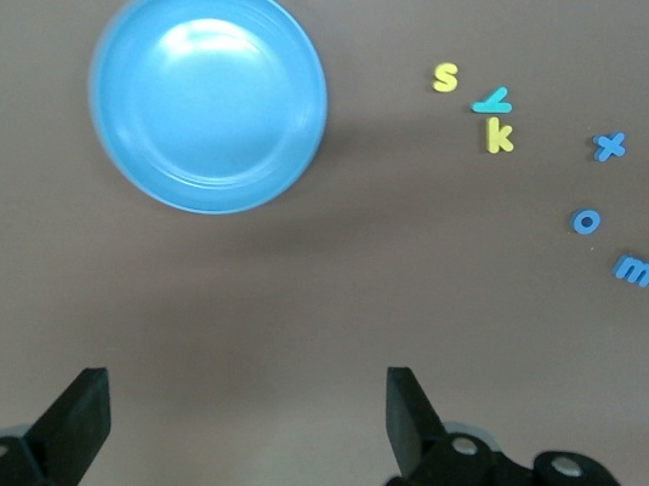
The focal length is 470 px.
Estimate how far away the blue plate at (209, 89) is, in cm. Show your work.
True size ≈ 19.8 cm
Edge pixels: (91, 95), (325, 95)
Size in pixels = 325 − 91 = 234 px
Depth = focal length × true size ÷ size in pixels = 470 × 19.8 ÷ 234 = 39.8 cm
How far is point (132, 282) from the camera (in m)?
0.474
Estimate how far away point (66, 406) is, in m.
0.124
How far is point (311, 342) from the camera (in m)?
0.493
